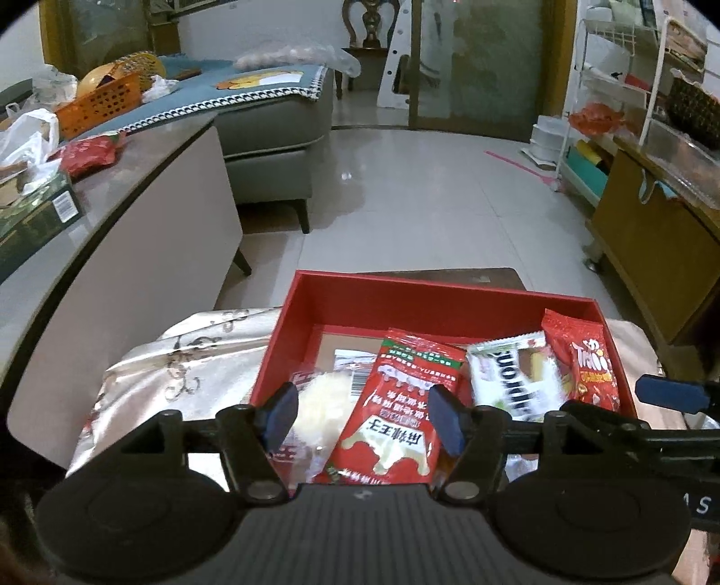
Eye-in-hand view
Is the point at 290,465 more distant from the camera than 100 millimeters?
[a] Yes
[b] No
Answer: [a] Yes
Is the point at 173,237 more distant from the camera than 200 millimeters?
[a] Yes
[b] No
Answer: [a] Yes
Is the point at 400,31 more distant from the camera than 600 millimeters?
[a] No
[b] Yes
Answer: [b] Yes
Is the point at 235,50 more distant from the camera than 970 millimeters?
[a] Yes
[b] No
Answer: [a] Yes
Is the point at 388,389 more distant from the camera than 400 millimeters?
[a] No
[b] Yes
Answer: [a] No
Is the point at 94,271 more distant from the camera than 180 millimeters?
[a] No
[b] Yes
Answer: [b] Yes
